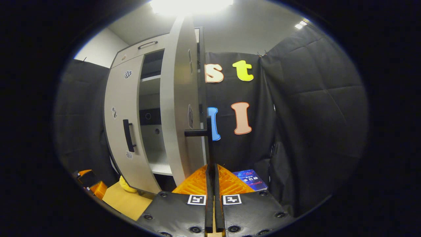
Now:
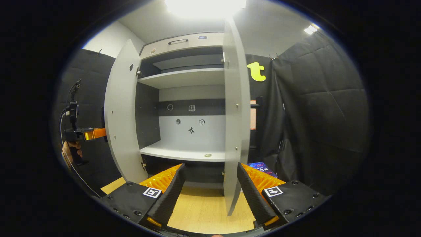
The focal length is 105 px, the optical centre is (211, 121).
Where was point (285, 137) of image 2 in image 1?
[277, 140]
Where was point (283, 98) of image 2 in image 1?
[273, 99]
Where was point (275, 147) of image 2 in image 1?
[266, 151]
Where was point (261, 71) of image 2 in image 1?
[248, 69]
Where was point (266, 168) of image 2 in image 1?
[256, 177]
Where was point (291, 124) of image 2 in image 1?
[283, 127]
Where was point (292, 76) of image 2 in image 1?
[282, 73]
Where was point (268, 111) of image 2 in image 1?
[257, 112]
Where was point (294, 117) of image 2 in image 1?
[287, 118]
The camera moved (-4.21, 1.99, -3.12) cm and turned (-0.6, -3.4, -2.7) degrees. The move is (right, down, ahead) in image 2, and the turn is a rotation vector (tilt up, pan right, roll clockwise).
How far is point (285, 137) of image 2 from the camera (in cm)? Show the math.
In image 1: (277, 140)
Lens distortion: too large to triangulate
Depth by eye ≈ 42.0 cm
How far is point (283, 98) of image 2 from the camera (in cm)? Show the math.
In image 1: (273, 99)
Lens distortion: too large to triangulate
Depth by eye ≈ 41.6 cm
